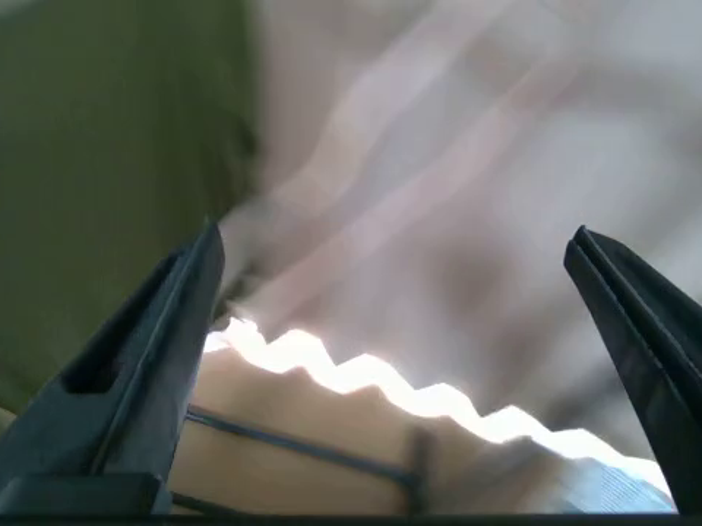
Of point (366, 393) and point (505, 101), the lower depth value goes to point (505, 101).
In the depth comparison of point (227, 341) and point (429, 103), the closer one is point (429, 103).
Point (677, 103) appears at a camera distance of 53 cm.
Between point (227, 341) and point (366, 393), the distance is 34 cm.
